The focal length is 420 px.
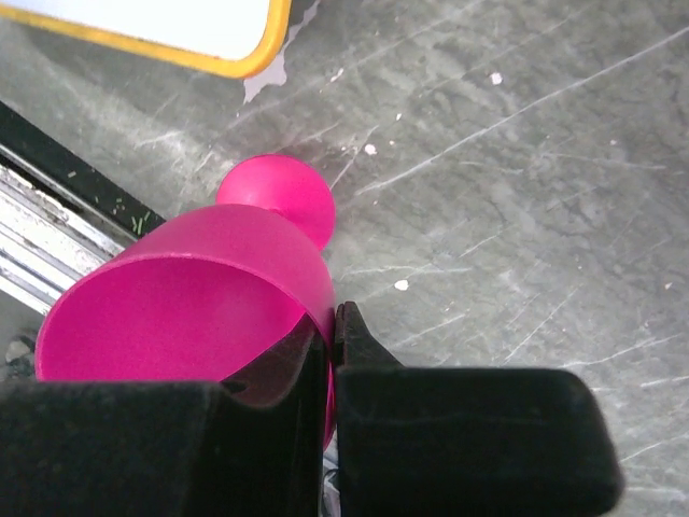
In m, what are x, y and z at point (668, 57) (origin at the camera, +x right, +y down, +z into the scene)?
(0.208, -0.130, 0.276)

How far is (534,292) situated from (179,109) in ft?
0.97

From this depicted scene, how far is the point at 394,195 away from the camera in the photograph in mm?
305

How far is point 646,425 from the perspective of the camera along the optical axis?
395mm

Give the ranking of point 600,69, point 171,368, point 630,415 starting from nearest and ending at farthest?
point 171,368
point 600,69
point 630,415

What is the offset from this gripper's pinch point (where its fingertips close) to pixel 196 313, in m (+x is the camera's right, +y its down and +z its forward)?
(-0.065, 0.008, 0.033)

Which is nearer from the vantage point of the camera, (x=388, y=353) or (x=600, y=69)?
(x=388, y=353)

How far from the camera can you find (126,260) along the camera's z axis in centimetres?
11.0

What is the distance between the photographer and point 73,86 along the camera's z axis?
0.27 meters

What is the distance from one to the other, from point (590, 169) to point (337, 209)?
0.18m

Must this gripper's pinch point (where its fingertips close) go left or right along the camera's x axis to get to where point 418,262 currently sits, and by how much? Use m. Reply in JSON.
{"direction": "right", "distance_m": 0.053}

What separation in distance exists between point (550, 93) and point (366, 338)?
25.6 centimetres

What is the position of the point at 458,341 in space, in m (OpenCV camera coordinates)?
(0.088, 0.072, 0.352)

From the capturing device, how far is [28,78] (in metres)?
0.27

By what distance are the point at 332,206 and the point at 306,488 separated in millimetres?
222

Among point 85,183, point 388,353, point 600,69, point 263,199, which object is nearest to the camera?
point 388,353

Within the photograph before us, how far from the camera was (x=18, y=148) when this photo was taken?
11.34 inches

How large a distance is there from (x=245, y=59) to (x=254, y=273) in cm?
8.4

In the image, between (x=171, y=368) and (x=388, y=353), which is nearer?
(x=388, y=353)

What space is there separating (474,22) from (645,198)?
18.2cm

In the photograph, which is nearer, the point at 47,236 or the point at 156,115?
the point at 156,115

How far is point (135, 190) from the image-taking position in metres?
0.30

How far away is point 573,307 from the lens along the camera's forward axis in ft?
1.13

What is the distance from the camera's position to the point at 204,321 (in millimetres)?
185

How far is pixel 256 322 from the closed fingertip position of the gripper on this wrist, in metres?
0.07

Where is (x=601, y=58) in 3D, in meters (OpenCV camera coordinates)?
(0.163, -0.129, 0.275)

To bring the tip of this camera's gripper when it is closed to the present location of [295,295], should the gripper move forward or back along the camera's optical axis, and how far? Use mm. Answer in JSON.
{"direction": "back", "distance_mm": 35}
